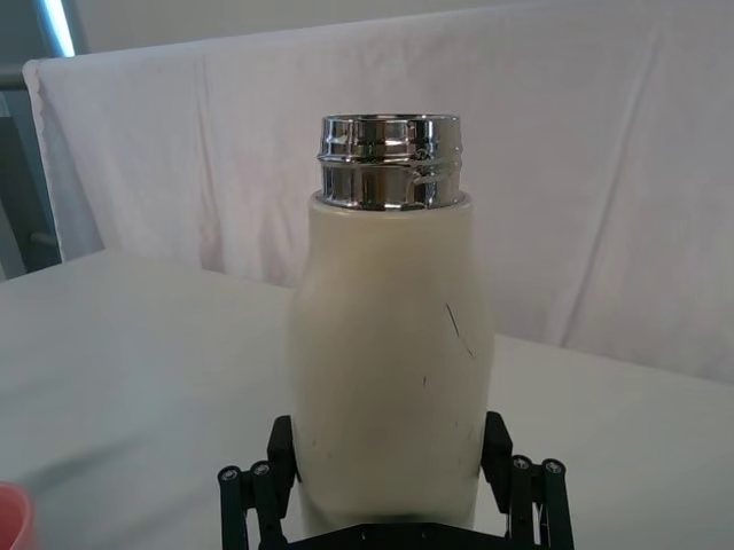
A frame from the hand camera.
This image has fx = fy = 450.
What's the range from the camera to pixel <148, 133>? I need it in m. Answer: 0.703
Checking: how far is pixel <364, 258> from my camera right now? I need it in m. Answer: 0.116
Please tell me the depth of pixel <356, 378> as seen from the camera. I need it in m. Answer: 0.126
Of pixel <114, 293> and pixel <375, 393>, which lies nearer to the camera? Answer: pixel <375, 393>
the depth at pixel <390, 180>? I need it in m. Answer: 0.112
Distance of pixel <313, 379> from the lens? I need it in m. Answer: 0.133
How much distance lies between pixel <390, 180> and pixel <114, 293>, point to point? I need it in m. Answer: 0.591
